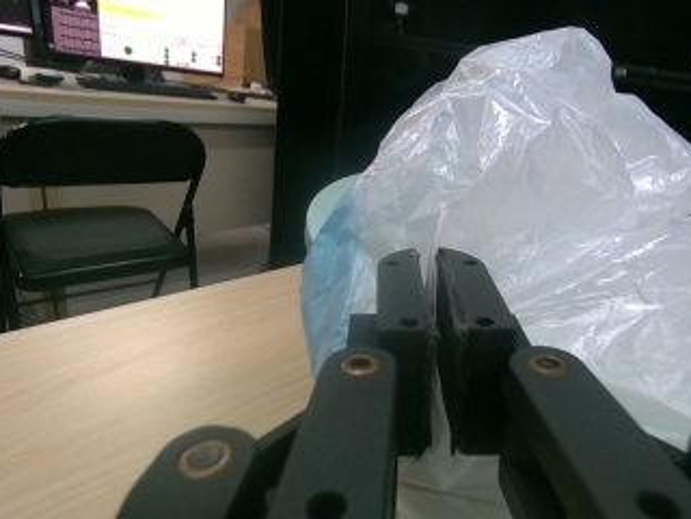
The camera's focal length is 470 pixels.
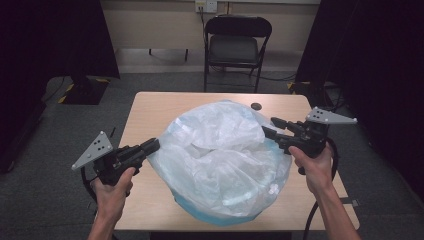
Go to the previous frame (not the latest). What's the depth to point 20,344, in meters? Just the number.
0.496
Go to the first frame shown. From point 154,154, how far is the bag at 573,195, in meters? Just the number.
1.165
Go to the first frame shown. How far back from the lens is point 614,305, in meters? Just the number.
0.142
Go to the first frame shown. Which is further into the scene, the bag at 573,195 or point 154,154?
point 154,154
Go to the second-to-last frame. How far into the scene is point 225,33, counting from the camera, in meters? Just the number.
1.958
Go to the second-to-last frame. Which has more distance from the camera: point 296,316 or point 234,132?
point 234,132
